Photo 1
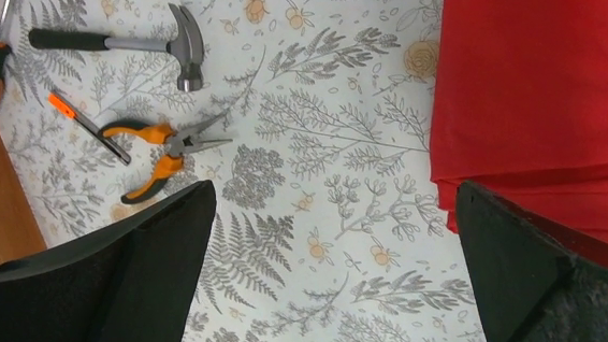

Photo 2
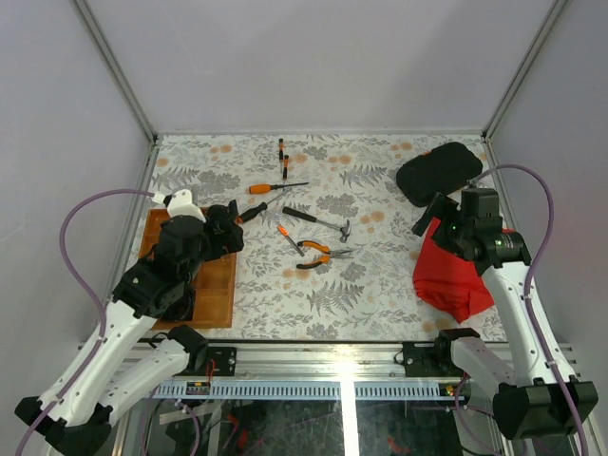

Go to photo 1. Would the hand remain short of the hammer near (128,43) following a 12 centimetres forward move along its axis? Yes
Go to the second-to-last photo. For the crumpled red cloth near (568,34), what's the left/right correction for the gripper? 13.7 centimetres right
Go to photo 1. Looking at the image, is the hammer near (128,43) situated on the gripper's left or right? Left
